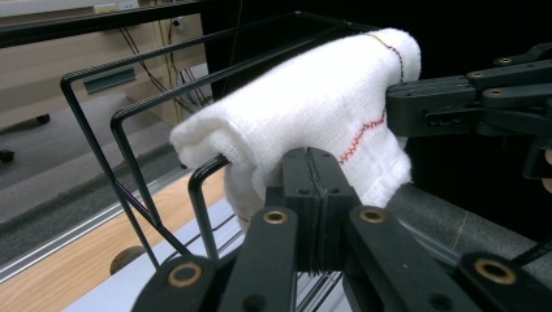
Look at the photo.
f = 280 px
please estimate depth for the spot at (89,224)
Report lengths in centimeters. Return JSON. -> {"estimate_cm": 110.1}
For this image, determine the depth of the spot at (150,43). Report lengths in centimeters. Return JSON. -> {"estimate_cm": 127.3}
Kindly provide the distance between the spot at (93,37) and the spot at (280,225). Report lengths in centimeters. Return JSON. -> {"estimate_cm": 135.4}
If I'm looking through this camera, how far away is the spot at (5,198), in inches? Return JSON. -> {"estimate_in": 46.6}
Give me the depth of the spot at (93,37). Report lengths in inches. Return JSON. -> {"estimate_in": 43.4}
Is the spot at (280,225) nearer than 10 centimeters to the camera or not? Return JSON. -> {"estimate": true}
